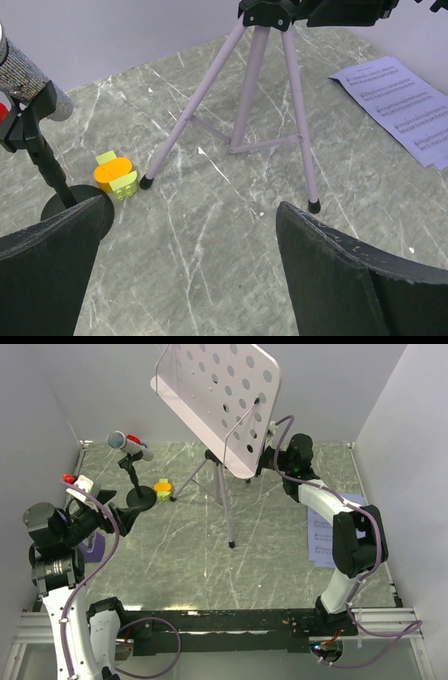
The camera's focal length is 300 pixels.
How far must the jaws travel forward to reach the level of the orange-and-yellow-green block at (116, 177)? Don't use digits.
Twenty-two centimetres.
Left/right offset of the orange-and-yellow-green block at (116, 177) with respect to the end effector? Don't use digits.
Left by thirteen centimetres.
